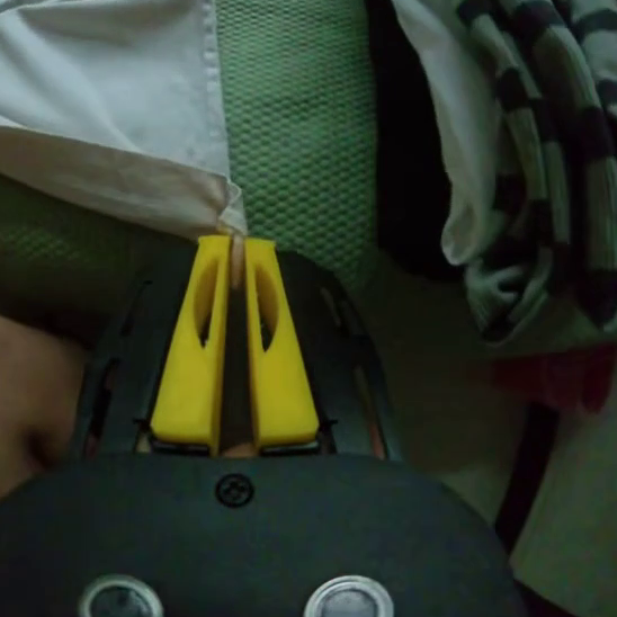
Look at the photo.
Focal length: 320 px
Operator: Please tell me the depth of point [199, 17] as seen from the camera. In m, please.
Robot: The depth is 0.142 meters.
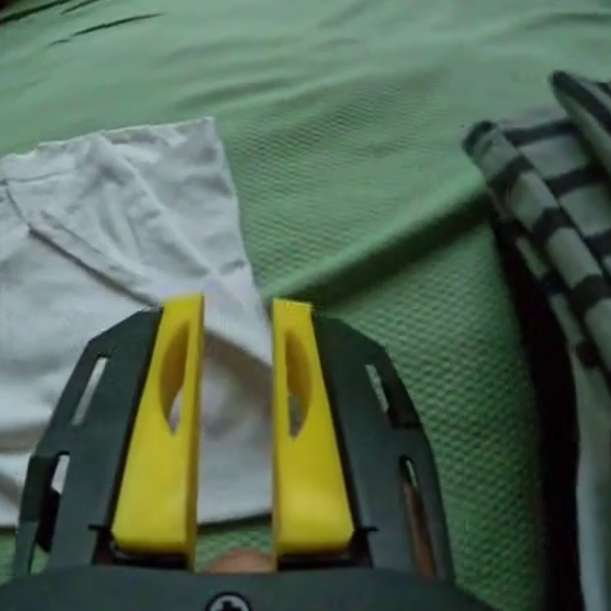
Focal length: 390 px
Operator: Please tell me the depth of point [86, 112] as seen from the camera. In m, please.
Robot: The depth is 0.369 meters.
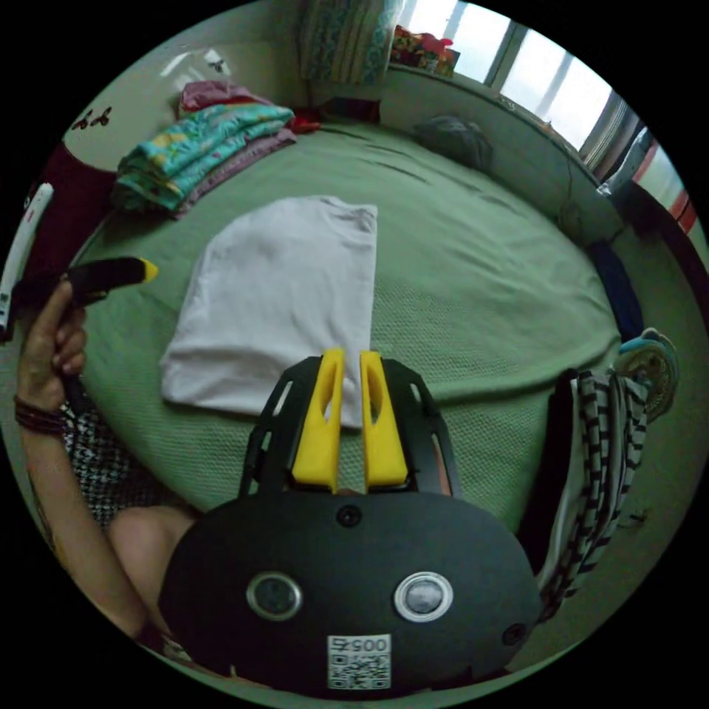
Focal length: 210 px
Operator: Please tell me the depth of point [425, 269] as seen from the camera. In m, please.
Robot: The depth is 0.298 meters.
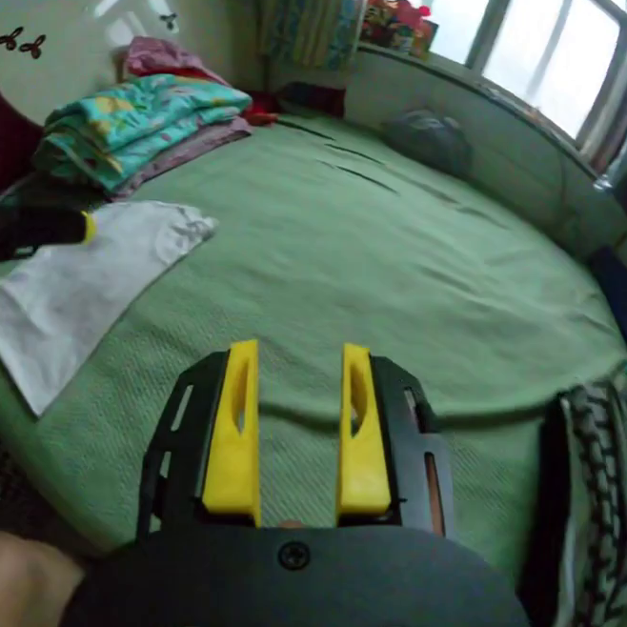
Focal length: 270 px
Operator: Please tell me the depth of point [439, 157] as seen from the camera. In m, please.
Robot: The depth is 0.928 meters.
